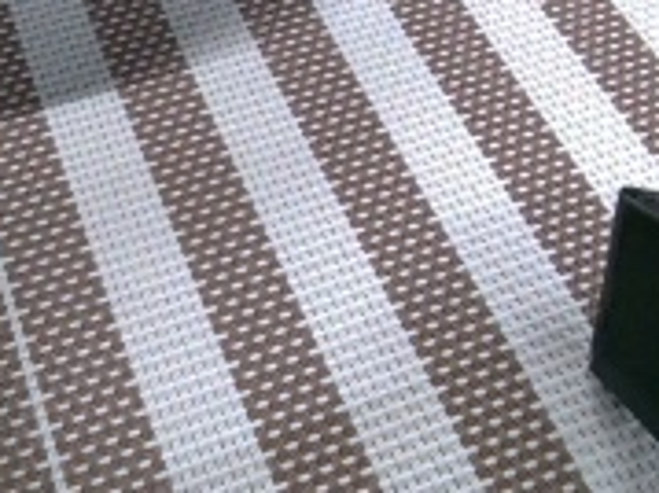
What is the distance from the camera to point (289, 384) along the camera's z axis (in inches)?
3.95

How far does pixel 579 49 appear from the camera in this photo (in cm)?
12.9

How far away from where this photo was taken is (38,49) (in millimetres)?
115

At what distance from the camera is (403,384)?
0.337 ft

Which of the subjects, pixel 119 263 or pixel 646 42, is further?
pixel 646 42

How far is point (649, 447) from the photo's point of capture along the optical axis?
105 mm

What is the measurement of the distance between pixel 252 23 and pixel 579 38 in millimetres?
51

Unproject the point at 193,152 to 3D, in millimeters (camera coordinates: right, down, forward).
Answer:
(-19, -13, 111)

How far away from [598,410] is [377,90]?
5.2 centimetres

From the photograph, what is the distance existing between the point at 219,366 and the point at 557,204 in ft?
0.171

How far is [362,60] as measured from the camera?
122 mm

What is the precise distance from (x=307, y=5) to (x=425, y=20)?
0.061 ft

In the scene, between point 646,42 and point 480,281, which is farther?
point 646,42

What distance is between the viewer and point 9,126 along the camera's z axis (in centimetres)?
10.9

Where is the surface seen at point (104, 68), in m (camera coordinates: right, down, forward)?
(-0.034, -0.027, 0.115)

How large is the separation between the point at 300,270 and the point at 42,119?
4.3cm

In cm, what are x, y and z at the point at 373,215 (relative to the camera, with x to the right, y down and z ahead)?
(0.6, -0.4, 11.2)

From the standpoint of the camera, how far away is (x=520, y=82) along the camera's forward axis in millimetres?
125

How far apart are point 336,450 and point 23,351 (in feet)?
0.131

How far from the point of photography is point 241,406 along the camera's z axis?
0.322 feet
